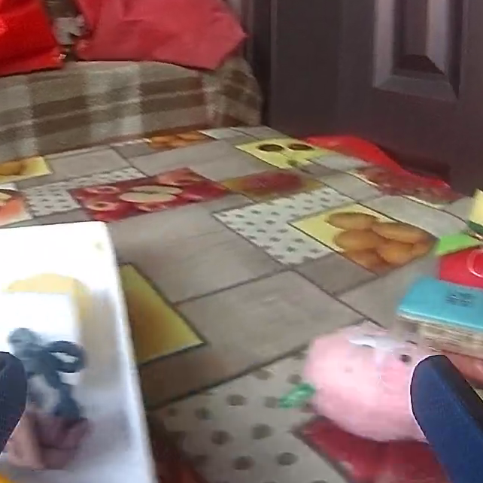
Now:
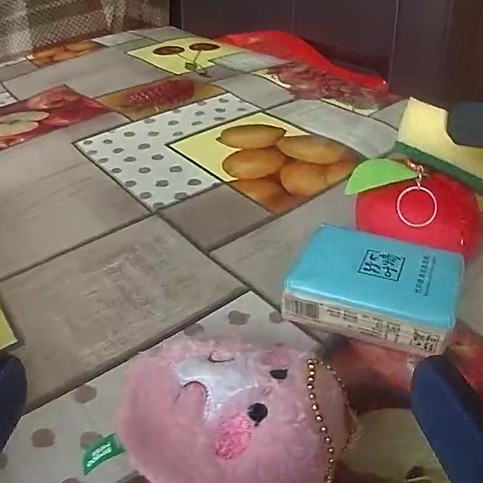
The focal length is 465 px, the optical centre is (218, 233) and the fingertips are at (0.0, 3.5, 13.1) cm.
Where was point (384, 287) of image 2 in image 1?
[462, 312]
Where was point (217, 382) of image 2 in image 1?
[378, 343]
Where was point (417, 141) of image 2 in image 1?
out of view
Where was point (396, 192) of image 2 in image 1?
[467, 254]
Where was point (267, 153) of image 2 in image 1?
[366, 233]
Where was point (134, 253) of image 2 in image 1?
[280, 292]
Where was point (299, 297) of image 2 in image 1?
[406, 317]
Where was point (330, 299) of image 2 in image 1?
[428, 318]
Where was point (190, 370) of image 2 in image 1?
[358, 338]
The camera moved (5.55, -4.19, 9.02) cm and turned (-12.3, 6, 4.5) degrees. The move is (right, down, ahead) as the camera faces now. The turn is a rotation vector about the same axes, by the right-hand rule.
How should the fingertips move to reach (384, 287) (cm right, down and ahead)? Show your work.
Same point in image 1: (462, 312)
Lens distortion: noticeable, but triangulation still works here
Without the rotation = (462, 312) rotated by (12.3, -6, -4.5) degrees = (402, 194)
Disparity in y = 194 - 287 = -93 px
Pixels from centre = 194 - 233 = -39 px
Depth = (focal length · move down - pixels from centre · move ahead) / disparity = (465 · (-4.19) - (-39) · 9.02) / (-93) = (-1948.35 - (-351.78)) / (-93) = -1596.57 / (-93) = 17.2 cm
Right of the camera ≈ 6.5 cm
Down from the camera ≈ 2.1 cm
From the fingertips = (right, down, depth) - fingertips = (6.5, 2.1, 17.2) - (0.0, 3.5, 13.1) = (6.5, -1.4, 4.1) cm
If I closed now, would that point be between the fingertips? no
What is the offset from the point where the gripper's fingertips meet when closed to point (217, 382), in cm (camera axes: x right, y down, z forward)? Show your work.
Same point in image 1: (378, 343)
Lens distortion: noticeable, but triangulation still works here
Without the rotation = (378, 343) rotated by (12.3, -6, -4.5) degrees = (326, 229)
Disparity in y = 229 - 382 = -153 px
Pixels from centre = 229 - 233 = -4 px
Depth = (focal length · move down - pixels from centre · move ahead) / disparity = (465 · (-4.19) - (-4) · 9.02) / (-153) = (-1948.35 - (-36.08)) / (-153) = -1912.27 / (-153) = 12.5 cm
Right of the camera ≈ 0.0 cm
Down from the camera ≈ 4.2 cm
From the fingertips = (right, down, depth) - fingertips = (0.0, 4.2, 12.5) - (0.0, 3.5, 13.1) = (0.0, 0.7, -0.6) cm
If I closed now, would that point be between the fingertips? yes
